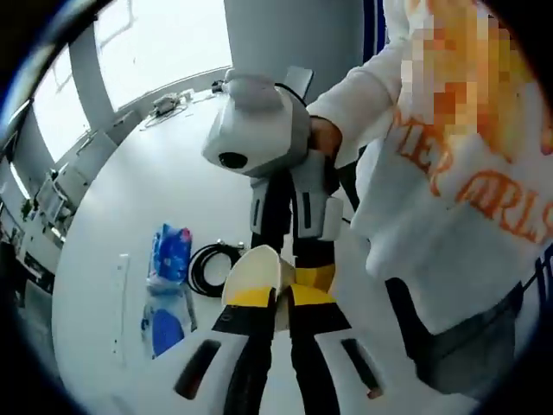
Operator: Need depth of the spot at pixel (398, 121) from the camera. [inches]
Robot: It's roughly 5 inches from the lens.
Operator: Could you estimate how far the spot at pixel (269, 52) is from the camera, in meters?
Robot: About 1.46 meters.
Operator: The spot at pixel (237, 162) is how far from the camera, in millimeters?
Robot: The depth is 134 millimeters.
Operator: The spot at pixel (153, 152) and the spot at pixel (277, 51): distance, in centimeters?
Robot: Around 173 centimeters.
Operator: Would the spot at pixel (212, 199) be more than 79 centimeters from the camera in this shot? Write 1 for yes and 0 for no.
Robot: 0
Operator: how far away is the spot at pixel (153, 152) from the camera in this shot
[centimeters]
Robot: I'd estimate 65 centimeters.
